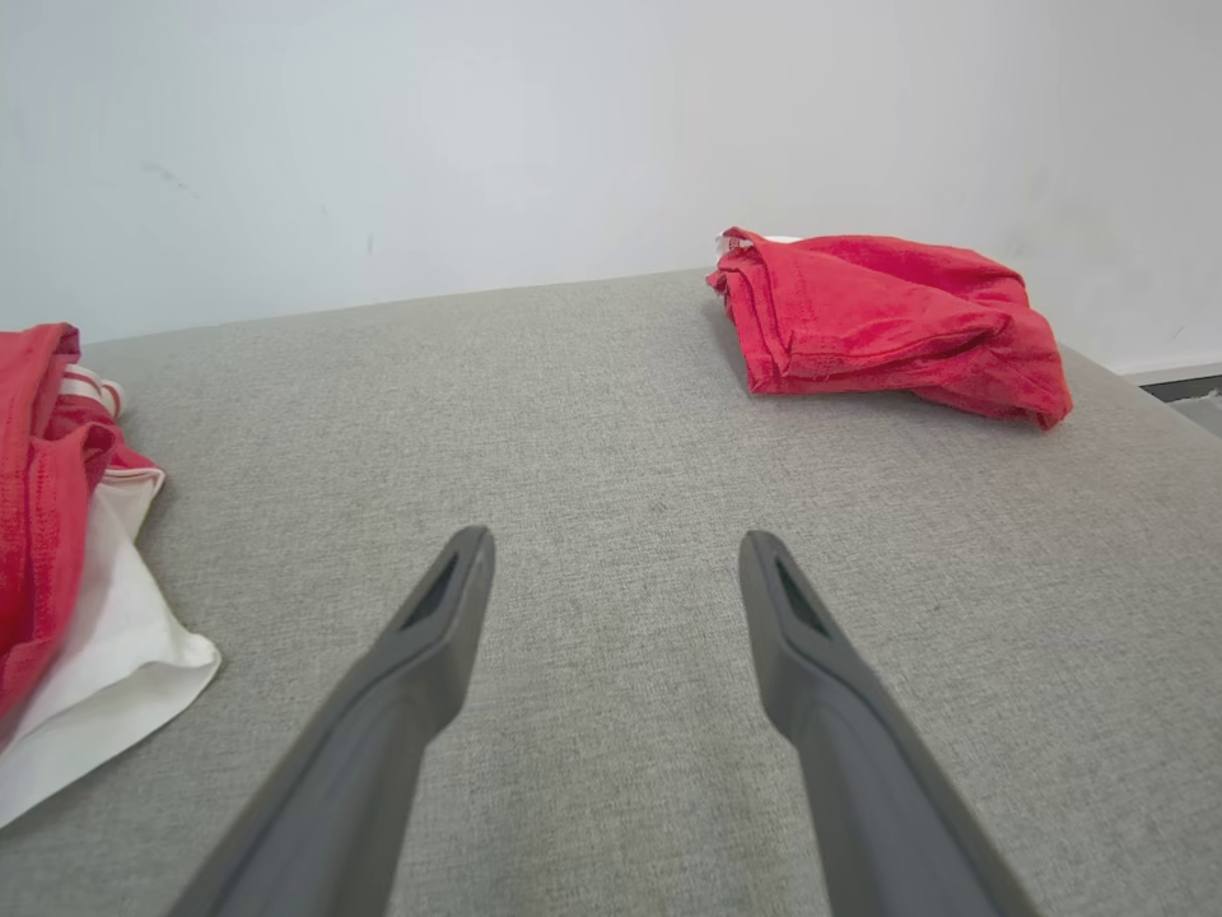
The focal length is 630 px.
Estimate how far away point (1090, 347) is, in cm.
88.9
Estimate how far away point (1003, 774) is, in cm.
16.5
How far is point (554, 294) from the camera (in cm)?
43.2
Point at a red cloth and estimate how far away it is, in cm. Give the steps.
Location: (866, 313)
Endpoints: (727, 302), (1055, 344)
Apparent size = √((1055 - 727)² + (344 - 302)²) = 331 px
Physical size ≈ 14.0 cm
Depth = focal length × physical size / apparent size = 630 × 14.0 / 331 = 26.6 cm
